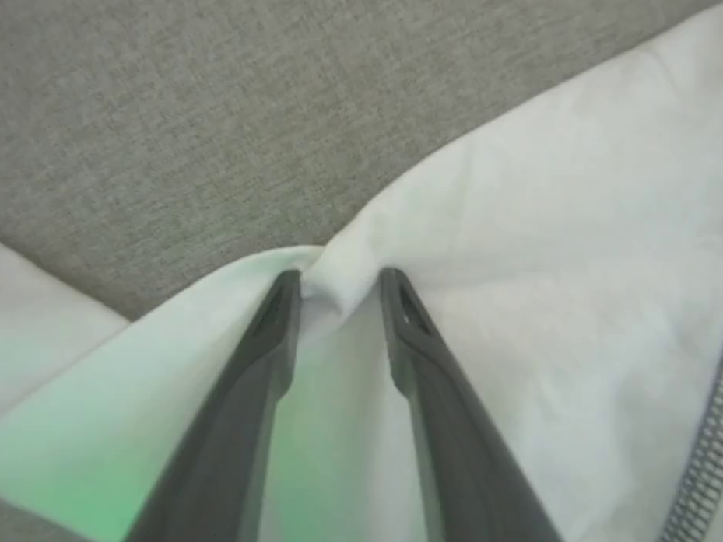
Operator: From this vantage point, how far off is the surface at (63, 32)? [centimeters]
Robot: 7.6 cm
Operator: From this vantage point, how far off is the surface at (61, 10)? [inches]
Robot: 3.0 in
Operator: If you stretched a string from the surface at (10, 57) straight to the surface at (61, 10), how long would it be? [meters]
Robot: 0.017 m
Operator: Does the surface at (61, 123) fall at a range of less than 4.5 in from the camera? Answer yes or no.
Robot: yes
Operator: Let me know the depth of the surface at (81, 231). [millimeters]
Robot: 89 mm
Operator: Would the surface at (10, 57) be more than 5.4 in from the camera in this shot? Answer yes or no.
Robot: no
